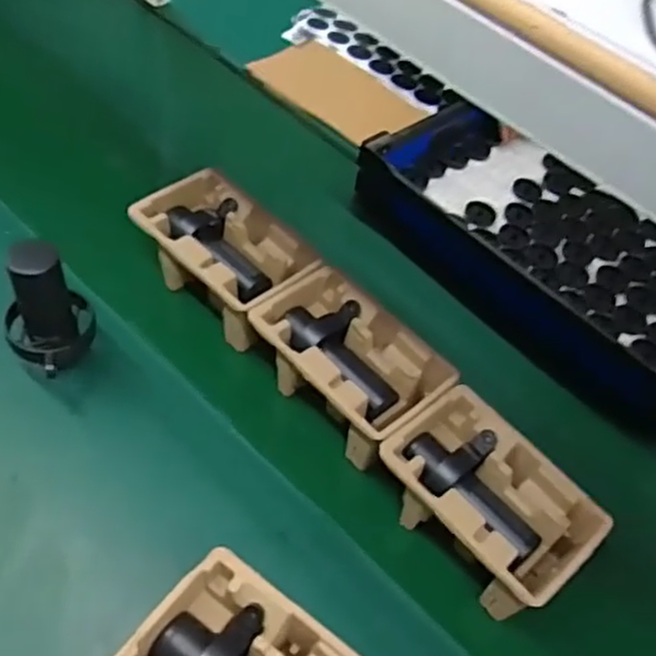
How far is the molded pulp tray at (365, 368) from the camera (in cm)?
87.6
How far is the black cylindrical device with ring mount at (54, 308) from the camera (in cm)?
80.4
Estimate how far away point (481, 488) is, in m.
0.749
